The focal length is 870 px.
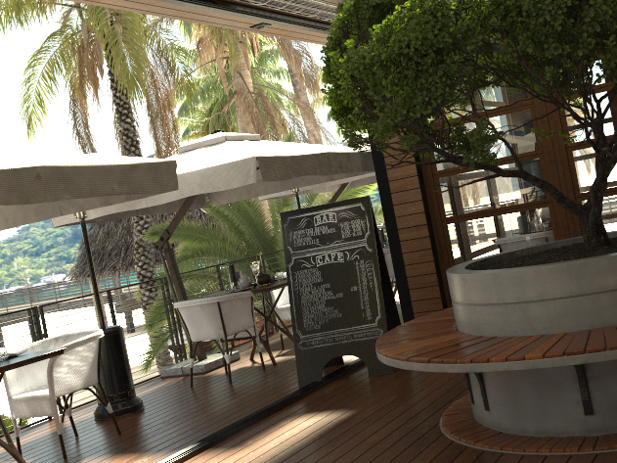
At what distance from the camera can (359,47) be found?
12.9 ft

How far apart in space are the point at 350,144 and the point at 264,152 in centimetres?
254

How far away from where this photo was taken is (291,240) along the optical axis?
23.4 ft

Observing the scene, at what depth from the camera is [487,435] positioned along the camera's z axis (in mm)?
4418

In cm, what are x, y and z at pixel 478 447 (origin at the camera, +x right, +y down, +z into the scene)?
(85, 108, 429)

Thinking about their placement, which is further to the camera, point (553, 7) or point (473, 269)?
point (473, 269)

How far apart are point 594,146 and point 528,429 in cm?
144

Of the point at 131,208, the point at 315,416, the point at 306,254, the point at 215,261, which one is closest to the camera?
the point at 315,416

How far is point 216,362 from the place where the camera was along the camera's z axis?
347 inches

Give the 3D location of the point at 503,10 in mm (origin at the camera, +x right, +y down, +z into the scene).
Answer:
(784, -892, 3438)

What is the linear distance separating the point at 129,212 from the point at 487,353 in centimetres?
593

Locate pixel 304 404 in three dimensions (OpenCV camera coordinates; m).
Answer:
(-0.02, 1.23, 6.21)

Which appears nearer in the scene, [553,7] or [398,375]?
[553,7]

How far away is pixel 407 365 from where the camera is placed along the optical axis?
4231 mm

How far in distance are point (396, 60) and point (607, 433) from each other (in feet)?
6.57

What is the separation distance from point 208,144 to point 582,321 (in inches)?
198

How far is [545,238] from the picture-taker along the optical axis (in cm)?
772

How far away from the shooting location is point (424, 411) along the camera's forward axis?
5274 mm

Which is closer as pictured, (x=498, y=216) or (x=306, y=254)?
(x=306, y=254)

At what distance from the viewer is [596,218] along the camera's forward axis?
174 inches

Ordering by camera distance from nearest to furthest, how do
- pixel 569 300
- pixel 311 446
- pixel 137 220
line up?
pixel 569 300 → pixel 311 446 → pixel 137 220

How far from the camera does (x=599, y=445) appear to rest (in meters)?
3.88

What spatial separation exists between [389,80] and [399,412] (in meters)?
2.42
